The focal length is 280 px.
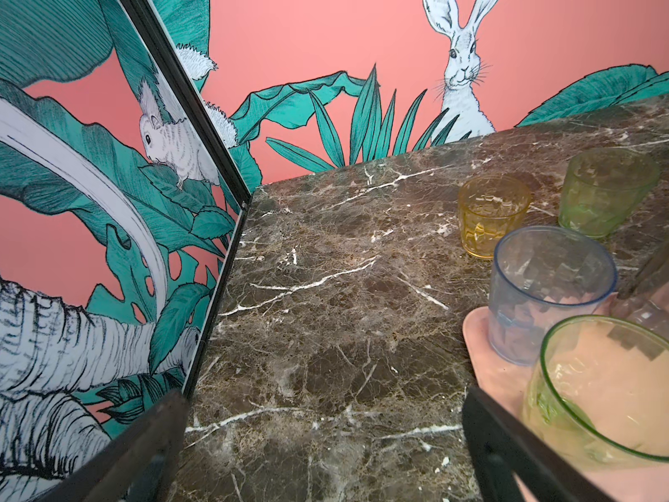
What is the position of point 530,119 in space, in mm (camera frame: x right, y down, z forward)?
(416, -264, 615)

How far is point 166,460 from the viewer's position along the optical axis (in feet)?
0.273

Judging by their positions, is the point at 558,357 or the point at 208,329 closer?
the point at 558,357

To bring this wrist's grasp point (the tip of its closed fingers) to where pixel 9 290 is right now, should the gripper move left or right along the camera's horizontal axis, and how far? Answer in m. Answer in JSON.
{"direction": "left", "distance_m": 0.308}

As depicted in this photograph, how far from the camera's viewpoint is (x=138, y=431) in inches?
2.87

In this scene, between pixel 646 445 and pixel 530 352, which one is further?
pixel 530 352

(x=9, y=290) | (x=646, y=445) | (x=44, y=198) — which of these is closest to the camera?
(x=646, y=445)

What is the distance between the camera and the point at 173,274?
0.474m

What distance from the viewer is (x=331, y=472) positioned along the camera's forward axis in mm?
313

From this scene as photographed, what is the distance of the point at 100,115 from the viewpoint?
1.226 ft

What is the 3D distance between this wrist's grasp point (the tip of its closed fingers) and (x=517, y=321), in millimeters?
243

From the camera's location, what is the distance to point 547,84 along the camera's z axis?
1.869 ft

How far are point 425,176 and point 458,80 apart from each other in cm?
18.5

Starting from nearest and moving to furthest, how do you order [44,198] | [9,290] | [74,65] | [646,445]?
[646,445], [9,290], [44,198], [74,65]

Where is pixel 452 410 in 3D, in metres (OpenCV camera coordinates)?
(0.130, 0.164, 0.324)

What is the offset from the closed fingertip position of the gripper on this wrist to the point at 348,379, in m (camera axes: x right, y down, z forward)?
(0.023, 0.105, 0.273)

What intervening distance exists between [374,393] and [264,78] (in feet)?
1.833

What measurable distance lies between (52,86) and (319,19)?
0.410 m

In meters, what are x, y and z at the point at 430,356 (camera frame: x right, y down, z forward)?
(0.120, 0.123, 0.364)

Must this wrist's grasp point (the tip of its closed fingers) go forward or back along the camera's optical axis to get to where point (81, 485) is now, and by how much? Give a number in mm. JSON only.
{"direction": "back", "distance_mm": 37}

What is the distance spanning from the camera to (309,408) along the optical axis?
357mm

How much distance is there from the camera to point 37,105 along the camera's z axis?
0.975 ft

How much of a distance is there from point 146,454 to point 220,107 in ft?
2.126

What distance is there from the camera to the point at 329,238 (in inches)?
21.11

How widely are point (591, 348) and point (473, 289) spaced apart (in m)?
0.173

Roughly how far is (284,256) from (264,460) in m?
0.298
